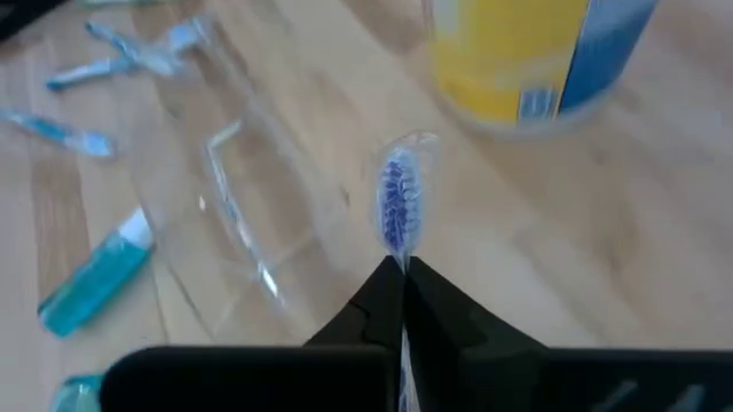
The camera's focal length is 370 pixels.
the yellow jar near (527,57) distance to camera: 15.9 cm
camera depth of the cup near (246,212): 24.7 cm
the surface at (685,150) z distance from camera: 18.9 cm
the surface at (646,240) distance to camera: 17.7 cm
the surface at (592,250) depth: 18.2 cm
